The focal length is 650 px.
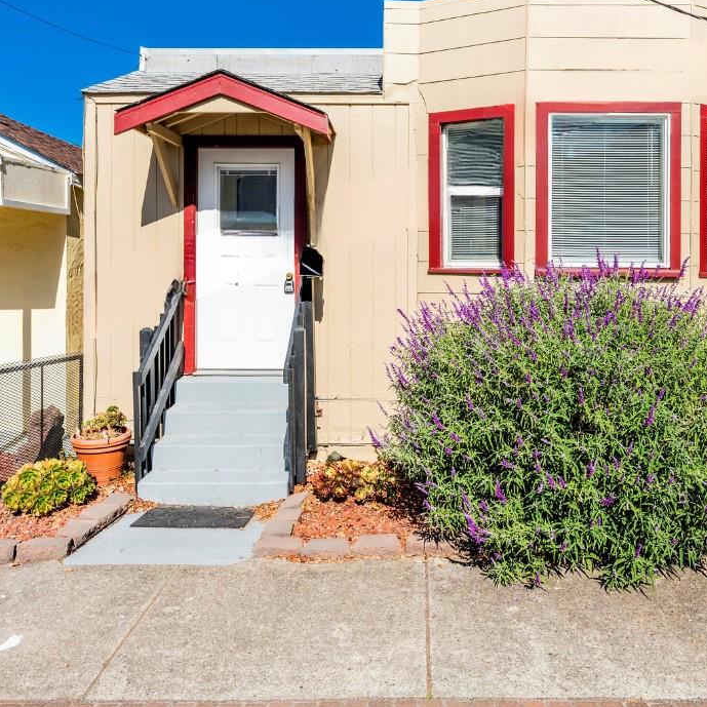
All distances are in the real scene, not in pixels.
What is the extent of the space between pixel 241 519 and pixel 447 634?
216 cm

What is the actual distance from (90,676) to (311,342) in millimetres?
3559

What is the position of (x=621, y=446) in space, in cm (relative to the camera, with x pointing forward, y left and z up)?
(390, -163, -56)

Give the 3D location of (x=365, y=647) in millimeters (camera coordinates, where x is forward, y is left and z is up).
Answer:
(3627, -79, -1535)

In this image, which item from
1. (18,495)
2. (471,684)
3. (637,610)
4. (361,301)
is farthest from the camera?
(361,301)

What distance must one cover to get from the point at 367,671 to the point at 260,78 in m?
5.92

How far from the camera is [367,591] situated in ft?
13.9

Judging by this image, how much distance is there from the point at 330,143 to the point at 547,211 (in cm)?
227

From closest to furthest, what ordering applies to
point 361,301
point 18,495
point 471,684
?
point 471,684, point 18,495, point 361,301

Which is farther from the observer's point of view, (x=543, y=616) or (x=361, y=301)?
(x=361, y=301)

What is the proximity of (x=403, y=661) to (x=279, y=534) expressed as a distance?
5.32 ft

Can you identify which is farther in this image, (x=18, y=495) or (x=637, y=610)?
(x=18, y=495)

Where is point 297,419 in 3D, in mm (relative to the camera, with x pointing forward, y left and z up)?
(5913, 486, -558)

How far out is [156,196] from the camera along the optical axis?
6737mm

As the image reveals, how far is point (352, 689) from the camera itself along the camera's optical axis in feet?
10.8

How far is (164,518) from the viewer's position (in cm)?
543

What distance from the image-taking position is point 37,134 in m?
9.53

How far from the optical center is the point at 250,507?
560cm

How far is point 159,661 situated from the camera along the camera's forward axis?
360 cm

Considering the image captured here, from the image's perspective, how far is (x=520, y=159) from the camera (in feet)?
19.3

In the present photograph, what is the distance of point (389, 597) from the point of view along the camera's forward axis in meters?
4.14

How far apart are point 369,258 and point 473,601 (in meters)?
3.56

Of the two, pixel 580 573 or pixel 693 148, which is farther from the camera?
pixel 693 148
